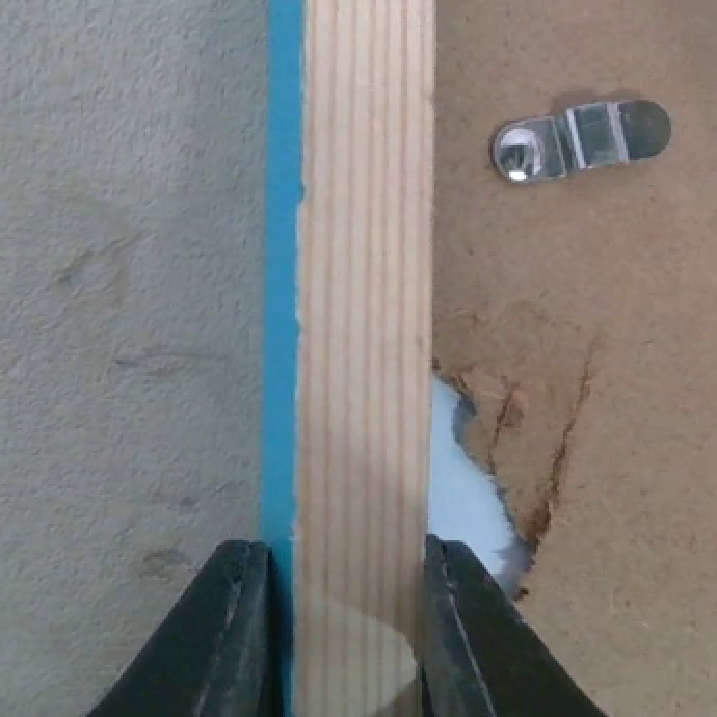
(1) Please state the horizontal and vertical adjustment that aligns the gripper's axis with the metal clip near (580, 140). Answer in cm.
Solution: 2.8 cm right / 4.7 cm up
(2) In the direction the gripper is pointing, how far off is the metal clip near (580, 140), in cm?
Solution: around 2.7 cm
